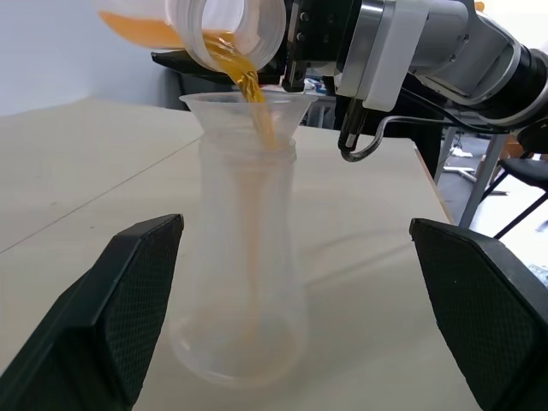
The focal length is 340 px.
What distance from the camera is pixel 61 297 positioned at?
6.0 cm

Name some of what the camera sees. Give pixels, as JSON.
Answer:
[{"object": "funnel", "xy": [249, 111]}, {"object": "bottle", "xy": [244, 282]}, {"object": "orange liquid", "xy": [244, 76]}]

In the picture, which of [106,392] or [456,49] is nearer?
[106,392]

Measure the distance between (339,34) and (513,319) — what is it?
0.480 feet

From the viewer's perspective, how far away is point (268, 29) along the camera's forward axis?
6.46 inches

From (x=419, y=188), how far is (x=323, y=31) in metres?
0.37

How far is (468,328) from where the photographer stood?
71mm

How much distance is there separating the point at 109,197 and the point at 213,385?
0.894ft

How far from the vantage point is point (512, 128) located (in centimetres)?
27.4

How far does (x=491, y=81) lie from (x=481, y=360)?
234mm

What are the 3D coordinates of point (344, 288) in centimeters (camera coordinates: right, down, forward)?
(5.5, 6.4, 26.2)

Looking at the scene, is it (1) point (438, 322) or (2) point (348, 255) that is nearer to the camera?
(1) point (438, 322)

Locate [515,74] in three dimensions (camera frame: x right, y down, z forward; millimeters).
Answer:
(172, -94, 237)

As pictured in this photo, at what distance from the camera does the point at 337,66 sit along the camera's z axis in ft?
0.56

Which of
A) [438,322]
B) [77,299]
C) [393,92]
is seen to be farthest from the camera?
[393,92]

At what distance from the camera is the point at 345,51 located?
165 mm

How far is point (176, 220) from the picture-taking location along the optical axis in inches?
3.91

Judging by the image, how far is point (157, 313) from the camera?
7.8 cm
